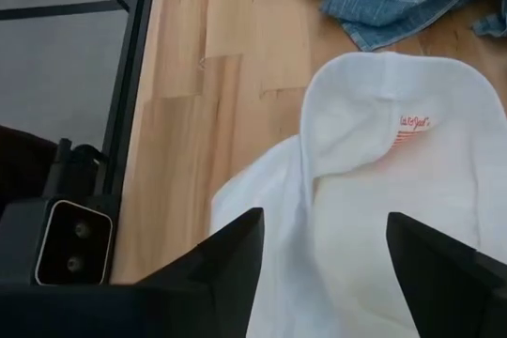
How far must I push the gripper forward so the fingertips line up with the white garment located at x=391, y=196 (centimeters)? around 6.0 cm
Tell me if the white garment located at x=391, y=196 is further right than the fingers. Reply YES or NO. YES
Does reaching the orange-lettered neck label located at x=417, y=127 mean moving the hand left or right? right
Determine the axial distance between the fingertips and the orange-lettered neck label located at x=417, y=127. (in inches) around 2.9 in
